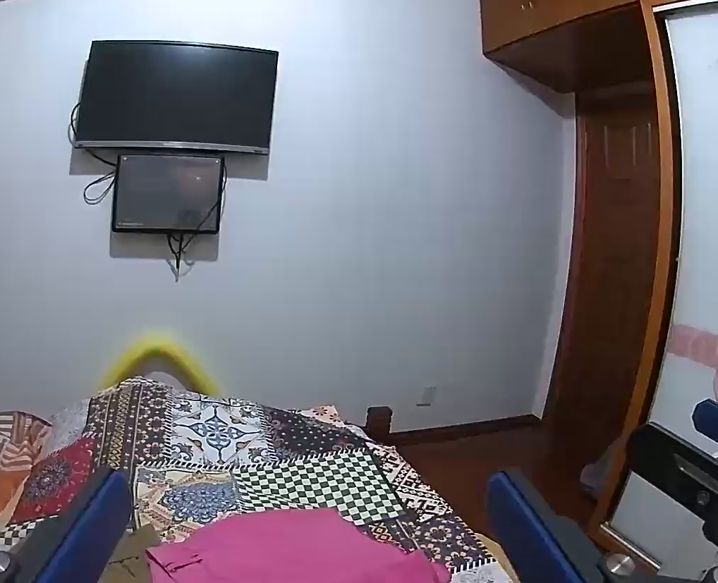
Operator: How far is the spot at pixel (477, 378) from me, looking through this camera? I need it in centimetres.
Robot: Looks like 226.7 cm.
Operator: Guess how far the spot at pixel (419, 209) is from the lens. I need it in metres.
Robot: The camera is 1.958 m from the spot at pixel (419, 209).
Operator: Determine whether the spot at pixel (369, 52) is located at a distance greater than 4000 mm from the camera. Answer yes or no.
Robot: no
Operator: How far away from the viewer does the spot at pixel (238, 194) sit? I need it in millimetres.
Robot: Close to 1613 mm.
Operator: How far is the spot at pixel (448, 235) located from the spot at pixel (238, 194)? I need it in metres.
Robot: The distance is about 0.991 m.
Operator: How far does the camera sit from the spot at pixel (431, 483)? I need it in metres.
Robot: Estimated at 1.793 m.
